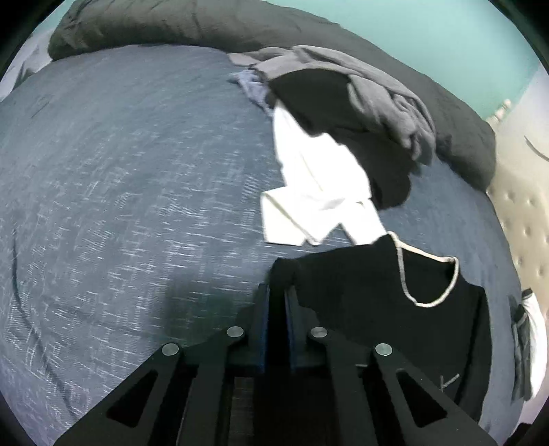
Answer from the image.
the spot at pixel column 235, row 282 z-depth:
5.3 inches
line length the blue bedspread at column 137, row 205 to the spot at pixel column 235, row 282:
3.7 inches
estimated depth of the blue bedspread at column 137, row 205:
5.2 inches
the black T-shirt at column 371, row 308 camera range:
5.9 inches
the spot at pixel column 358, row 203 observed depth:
8.4 inches
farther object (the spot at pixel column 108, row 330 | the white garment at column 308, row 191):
The white garment at column 308, row 191
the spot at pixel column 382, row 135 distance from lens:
11.0 inches
